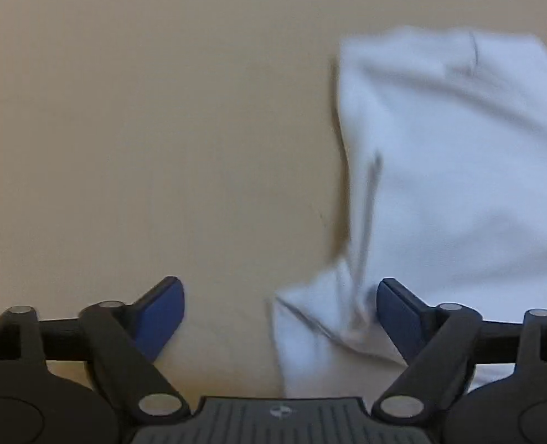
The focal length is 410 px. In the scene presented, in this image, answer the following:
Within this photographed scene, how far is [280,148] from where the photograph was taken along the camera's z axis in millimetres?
193

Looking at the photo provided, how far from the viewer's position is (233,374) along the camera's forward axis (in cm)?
15.8

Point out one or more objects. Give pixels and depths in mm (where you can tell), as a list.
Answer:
- white garment [505, 192]
- beige table [162, 93]: 200 mm

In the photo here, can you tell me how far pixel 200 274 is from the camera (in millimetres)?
171

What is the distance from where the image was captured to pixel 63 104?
0.640ft

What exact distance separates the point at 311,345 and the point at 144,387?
0.098 meters

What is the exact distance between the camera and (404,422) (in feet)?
0.200

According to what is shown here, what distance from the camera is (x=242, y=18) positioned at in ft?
0.726

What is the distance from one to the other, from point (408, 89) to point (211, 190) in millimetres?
111

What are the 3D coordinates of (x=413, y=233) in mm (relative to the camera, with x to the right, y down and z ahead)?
(59, 5, 169)

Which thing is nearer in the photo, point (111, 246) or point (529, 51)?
point (111, 246)

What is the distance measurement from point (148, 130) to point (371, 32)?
14.0 cm

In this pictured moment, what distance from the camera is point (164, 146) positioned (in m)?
0.190

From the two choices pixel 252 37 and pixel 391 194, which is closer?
pixel 391 194

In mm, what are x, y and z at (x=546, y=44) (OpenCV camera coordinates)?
(204, -131, 241)

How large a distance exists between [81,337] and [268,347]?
8.7 cm

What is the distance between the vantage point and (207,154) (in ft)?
0.623
